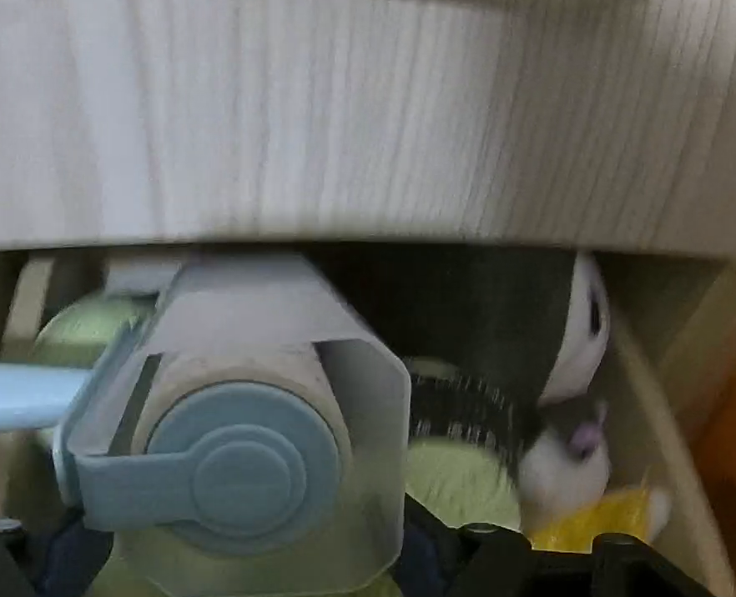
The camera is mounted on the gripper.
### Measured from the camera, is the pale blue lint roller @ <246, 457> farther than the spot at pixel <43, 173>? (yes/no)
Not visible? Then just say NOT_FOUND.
no

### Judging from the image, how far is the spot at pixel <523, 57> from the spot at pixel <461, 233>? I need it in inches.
2.6 inches

